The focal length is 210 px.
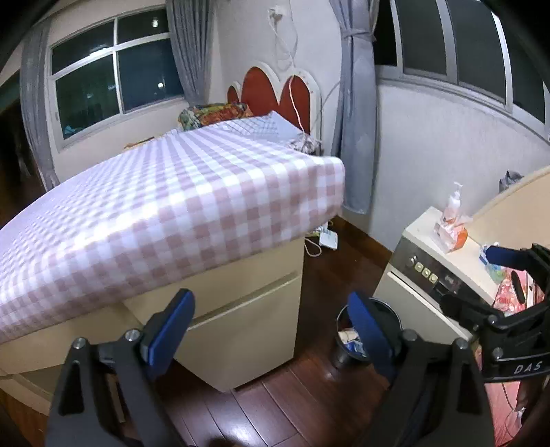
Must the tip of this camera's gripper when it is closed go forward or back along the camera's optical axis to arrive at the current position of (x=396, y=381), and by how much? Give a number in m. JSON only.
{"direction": "back", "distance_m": 0.083}

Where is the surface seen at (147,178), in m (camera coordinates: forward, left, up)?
(0.257, 0.172, 0.080)

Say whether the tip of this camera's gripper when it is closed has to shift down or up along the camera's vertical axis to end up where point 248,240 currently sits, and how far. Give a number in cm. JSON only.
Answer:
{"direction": "up", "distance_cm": 2.7}

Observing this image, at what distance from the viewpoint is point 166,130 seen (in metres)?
2.009

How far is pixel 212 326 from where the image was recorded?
316mm

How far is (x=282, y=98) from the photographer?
1253 millimetres

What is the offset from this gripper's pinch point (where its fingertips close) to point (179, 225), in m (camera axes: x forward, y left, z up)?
(0.061, 0.086, 0.044)

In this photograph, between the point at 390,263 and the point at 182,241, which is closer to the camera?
the point at 182,241

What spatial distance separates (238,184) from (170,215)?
76mm

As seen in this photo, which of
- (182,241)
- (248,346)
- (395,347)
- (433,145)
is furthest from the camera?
(433,145)

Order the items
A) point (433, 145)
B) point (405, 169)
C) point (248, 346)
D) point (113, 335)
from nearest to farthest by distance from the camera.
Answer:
point (113, 335), point (248, 346), point (433, 145), point (405, 169)

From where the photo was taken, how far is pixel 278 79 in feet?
4.038

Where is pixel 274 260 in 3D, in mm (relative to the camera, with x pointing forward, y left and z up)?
(310, -9, -39)

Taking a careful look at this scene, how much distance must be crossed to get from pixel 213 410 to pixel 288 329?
1.621 feet

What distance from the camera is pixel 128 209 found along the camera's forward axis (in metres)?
0.183

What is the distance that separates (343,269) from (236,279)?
3.049 ft

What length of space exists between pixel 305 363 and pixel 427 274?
22.07 inches

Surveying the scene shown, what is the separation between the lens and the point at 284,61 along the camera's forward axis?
110.5cm

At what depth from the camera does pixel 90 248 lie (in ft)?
0.500

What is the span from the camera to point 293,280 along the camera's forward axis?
0.367m

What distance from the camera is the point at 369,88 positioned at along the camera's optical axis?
645 mm

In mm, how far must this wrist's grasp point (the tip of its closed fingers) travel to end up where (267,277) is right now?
196

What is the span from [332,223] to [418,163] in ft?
2.468

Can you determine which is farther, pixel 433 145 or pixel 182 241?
pixel 433 145

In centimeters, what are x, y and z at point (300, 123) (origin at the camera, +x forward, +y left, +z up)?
(120.6, -21.1, 71.1)

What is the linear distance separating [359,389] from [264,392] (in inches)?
14.30

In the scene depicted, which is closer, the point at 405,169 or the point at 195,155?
the point at 195,155
